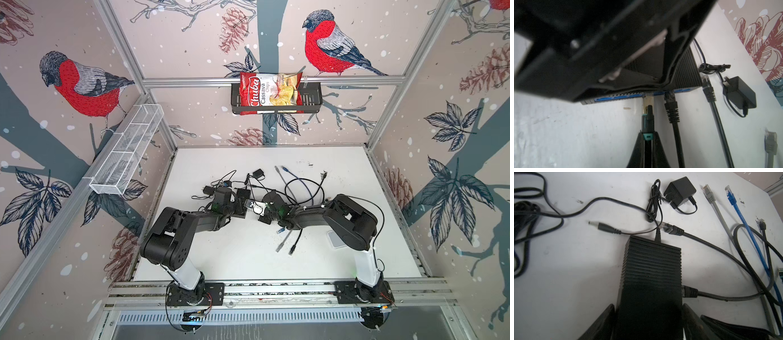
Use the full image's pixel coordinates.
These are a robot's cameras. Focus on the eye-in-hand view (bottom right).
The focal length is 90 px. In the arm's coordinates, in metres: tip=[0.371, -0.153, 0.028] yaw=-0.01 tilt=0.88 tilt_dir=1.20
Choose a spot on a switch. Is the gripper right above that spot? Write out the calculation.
Switch: at (652, 265)
Going straight down, the gripper lands at: (647, 308)
Offset right in the image ≈ 0.002 m
Offset up in the image ≈ 0.039 m
Image right, in the arm's axes = (cos(yaw), sin(yaw)) = (cos(-0.01), sin(-0.01)) = (1.000, -0.010)
Image up, in the arm's axes = (-sin(yaw), cos(yaw)) = (0.010, 1.000)
Move = offset right × image right + offset up × image up = 0.002 × (1.000, -0.010) + 0.039 × (0.010, 1.000) = (0.002, 0.039) m
Target = tip + move = (0.371, -0.153) + (0.002, 0.039) = (0.373, -0.114) m
Length of the move = √(0.002² + 0.039²) = 0.039 m
Lined up (within 0.02 m)? 0.039 ≥ 0.02, so no
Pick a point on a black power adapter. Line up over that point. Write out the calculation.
Black power adapter: at (679, 191)
Going straight down, the gripper lands at: (647, 308)
Offset right in the image ≈ 0.052 m
Offset up in the image ≈ 0.156 m
Image right, in the arm's axes = (cos(yaw), sin(yaw)) = (cos(-0.01), sin(-0.01)) = (1.000, -0.010)
Image up, in the arm's axes = (-sin(yaw), cos(yaw)) = (0.010, 1.000)
Move = offset right × image right + offset up × image up = 0.052 × (1.000, -0.010) + 0.156 × (0.010, 1.000) = (0.054, 0.155) m
Target = tip + move = (0.371, -0.153) + (0.054, 0.155) = (0.425, 0.002) m
Length of the move = √(0.054² + 0.155²) = 0.164 m
Lined up before moving (within 0.02 m)? 0.164 ≥ 0.02, so no
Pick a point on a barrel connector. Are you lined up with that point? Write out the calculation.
Barrel connector: at (604, 227)
Going straight down, the gripper lands at: (647, 308)
Offset right in the image ≈ -0.050 m
Offset up in the image ≈ 0.082 m
Image right, in the arm's axes = (cos(yaw), sin(yaw)) = (cos(-0.01), sin(-0.01)) = (1.000, -0.010)
Image up, in the arm's axes = (-sin(yaw), cos(yaw)) = (0.010, 1.000)
Move = offset right × image right + offset up × image up = -0.050 × (1.000, -0.010) + 0.082 × (0.010, 1.000) = (-0.049, 0.083) m
Target = tip + move = (0.371, -0.153) + (-0.049, 0.083) = (0.322, -0.070) m
Length of the move = √((-0.049)² + 0.083²) = 0.096 m
Lined up (within 0.02 m)? 0.096 ≥ 0.02, so no
